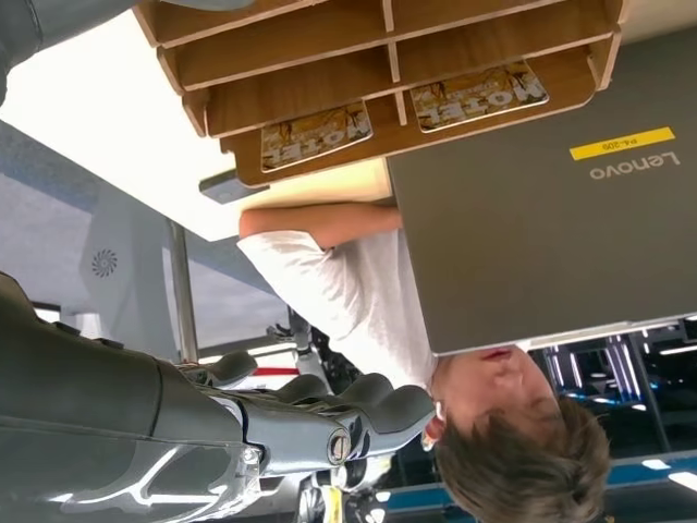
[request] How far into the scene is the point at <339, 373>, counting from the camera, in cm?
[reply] 201.7cm
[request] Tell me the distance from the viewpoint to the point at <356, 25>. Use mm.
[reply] 210mm
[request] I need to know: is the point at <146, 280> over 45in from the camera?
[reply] yes
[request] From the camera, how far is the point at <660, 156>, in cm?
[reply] 37.2cm
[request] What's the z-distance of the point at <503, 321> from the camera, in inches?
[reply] 13.3in
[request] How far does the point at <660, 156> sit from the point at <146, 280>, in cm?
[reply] 139.1cm
